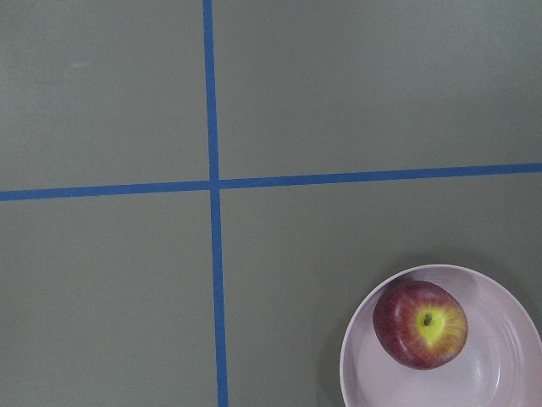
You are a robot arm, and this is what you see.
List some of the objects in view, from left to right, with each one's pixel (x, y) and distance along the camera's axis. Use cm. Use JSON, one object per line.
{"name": "red apple", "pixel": [420, 325], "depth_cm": 33.9}
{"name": "pink bowl", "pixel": [500, 365], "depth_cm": 39.8}

